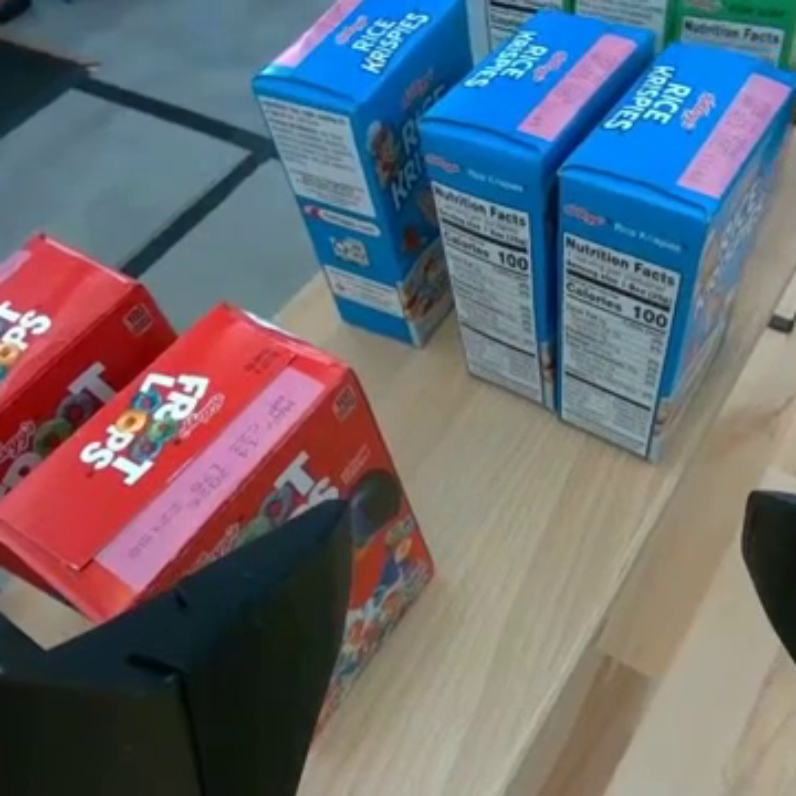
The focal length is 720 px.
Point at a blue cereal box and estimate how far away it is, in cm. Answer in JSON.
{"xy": [673, 169], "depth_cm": 18.8}
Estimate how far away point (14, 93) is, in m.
2.41
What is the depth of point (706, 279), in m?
0.21
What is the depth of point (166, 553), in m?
0.14
